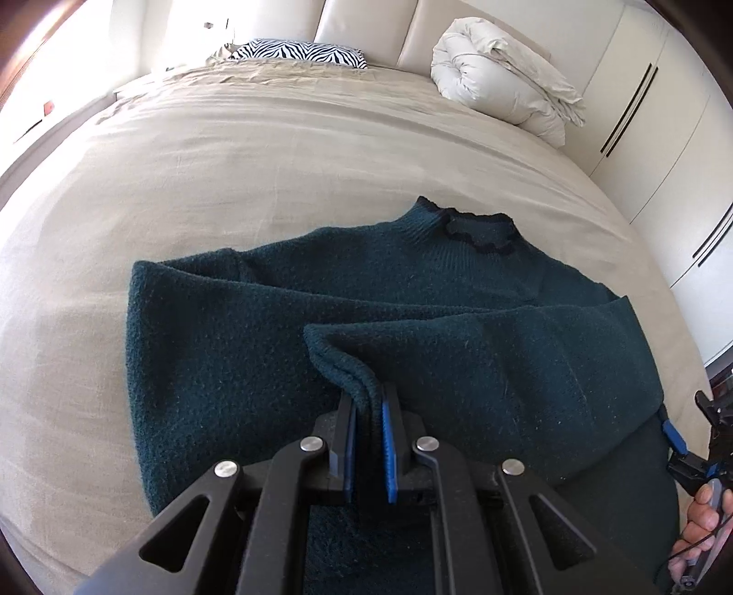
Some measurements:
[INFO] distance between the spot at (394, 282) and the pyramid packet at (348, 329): Not in the image
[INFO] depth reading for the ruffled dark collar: 8.4 in
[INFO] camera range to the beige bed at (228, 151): 8.5 in
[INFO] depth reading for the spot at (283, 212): 7.1 in
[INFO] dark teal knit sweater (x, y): (284, 330)
